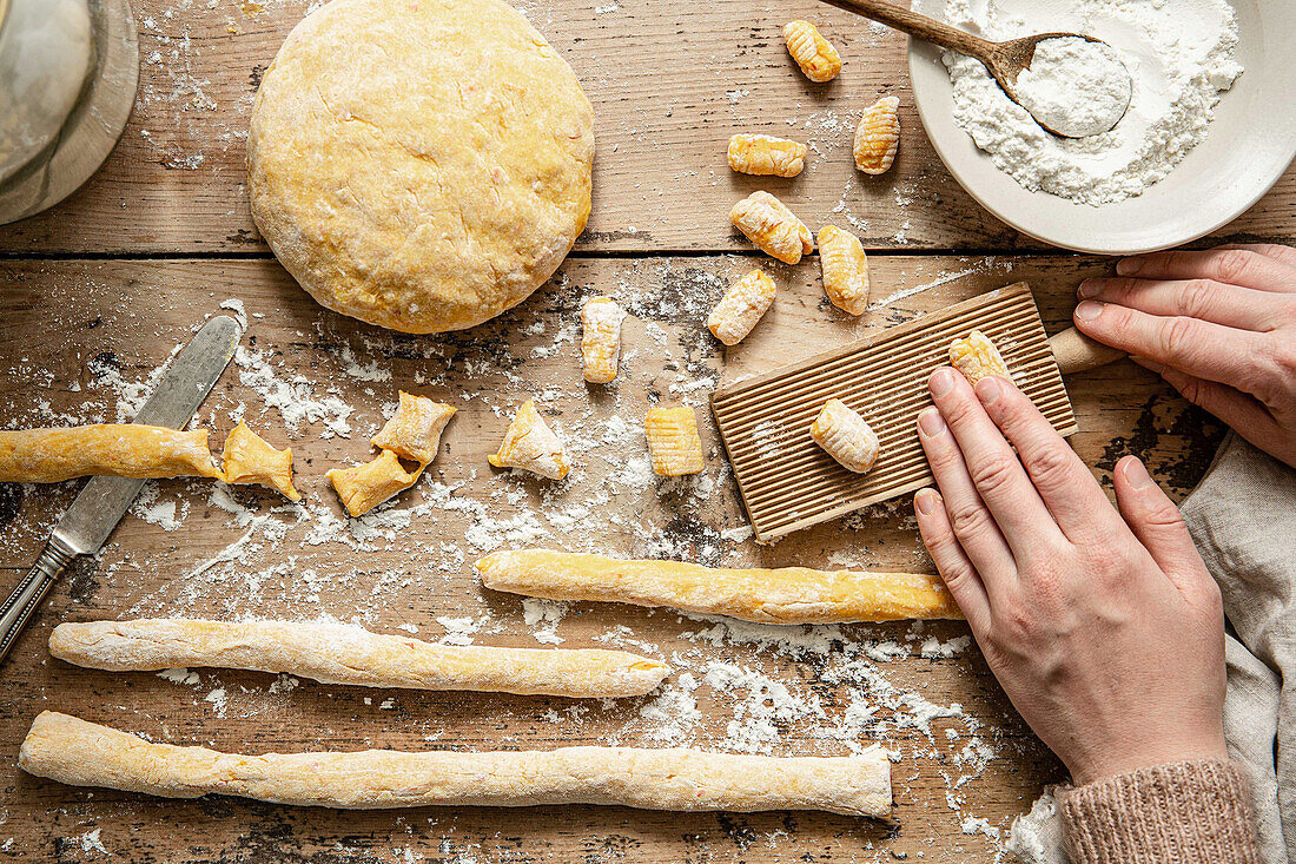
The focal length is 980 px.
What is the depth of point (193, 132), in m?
0.418
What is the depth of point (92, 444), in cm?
39.8
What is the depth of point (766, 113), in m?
0.422
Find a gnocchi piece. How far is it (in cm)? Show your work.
Location: (371, 482)
Opposite edges: (337, 493), (422, 466)
Span in the image = sqrt((422 - 337)**2 + (493 - 466)**2) = 89 px
True span ~ 3.7 cm
Distance = focal length * true span / span in the image = 980 * 3.7 / 89 = 40.7 cm
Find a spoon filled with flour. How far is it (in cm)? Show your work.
Location: (1075, 87)
Opposite edges: (1018, 79), (1132, 93)
Span in the image = sqrt((1132 - 1018)**2 + (93 - 79)**2) = 115 px
True span ~ 4.5 cm
Distance = focal length * true span / span in the image = 980 * 4.5 / 115 = 38.3 cm
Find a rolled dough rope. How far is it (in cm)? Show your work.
Location: (458, 776)
Opposite edges: (18, 763), (886, 789)
Span in the image = sqrt((886 - 18)**2 + (789 - 763)**2) = 868 px
True span ~ 35.2 cm
Distance = focal length * true span / span in the image = 980 * 35.2 / 868 = 39.7 cm
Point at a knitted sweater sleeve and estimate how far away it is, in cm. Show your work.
Location: (1162, 817)
Opposite edges: (1063, 820), (1249, 812)
Span in the image = sqrt((1249 - 1063)**2 + (820 - 812)**2) = 186 px
True span ~ 7.0 cm
Distance = focal length * true span / span in the image = 980 * 7.0 / 186 = 36.9 cm
